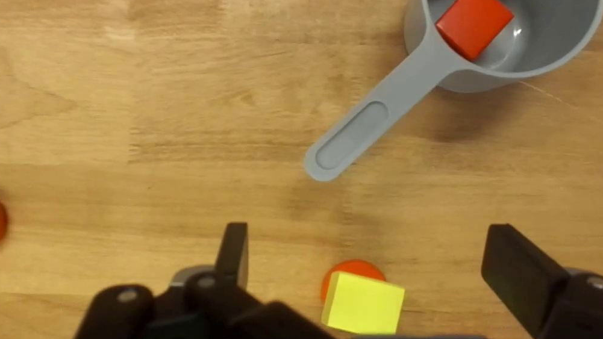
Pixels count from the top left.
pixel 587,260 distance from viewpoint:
26.5cm
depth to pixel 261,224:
25.9cm
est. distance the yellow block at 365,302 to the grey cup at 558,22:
17.6cm
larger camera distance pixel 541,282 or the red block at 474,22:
The red block at 474,22
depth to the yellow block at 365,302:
21.9cm
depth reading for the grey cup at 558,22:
24.0cm
